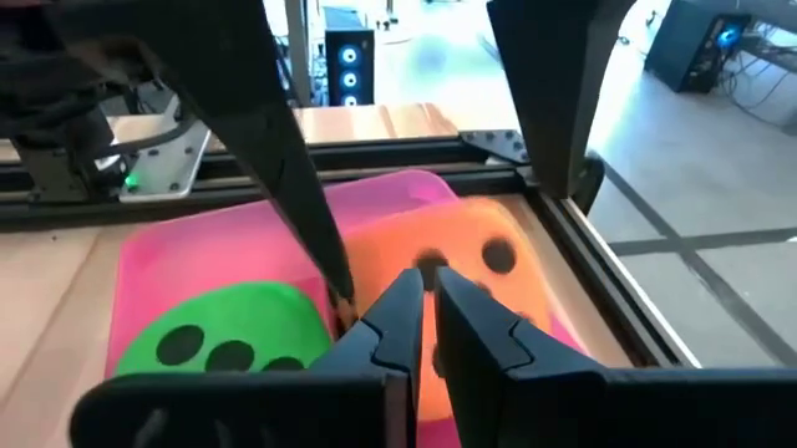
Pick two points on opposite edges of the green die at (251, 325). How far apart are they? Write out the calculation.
Real size ≈ 6.9 cm
Endpoints: (143, 329), (323, 324)
Size in the image = √((323 − 143)² + (329 − 324)²) = 180 px
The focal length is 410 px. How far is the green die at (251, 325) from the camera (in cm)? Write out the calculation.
Depth = focal length × real size ÷ size in the image = 410 × 6.9 ÷ 180 = 15.7 cm
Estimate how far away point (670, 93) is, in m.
2.633
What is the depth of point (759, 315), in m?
1.304
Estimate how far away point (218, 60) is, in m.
0.071
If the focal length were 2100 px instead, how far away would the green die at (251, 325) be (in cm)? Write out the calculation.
Depth = focal length × real size ÷ size in the image = 2100 × 6.9 ÷ 180 = 80.5 cm
